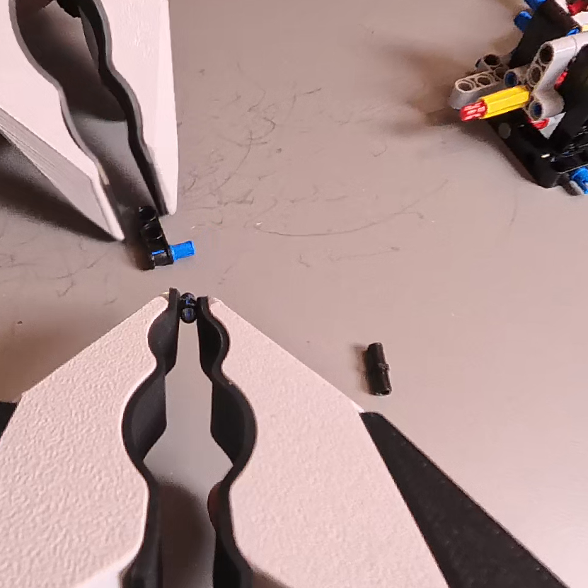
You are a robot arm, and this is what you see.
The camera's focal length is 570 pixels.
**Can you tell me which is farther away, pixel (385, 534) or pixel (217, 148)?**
Looking at pixel (385, 534) and pixel (217, 148), the one further back is pixel (217, 148).

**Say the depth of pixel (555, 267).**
The image puts pixel (555, 267) at a depth of 215 mm.

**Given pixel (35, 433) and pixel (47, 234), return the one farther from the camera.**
Comparing pixel (35, 433) with pixel (47, 234), the object at greater depth is pixel (47, 234).

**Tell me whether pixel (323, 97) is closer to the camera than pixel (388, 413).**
No

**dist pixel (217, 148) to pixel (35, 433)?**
The segment joining pixel (217, 148) and pixel (35, 433) has a length of 163 mm.

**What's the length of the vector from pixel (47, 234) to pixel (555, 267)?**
A string stretched from pixel (47, 234) to pixel (555, 267) would measure 176 mm.

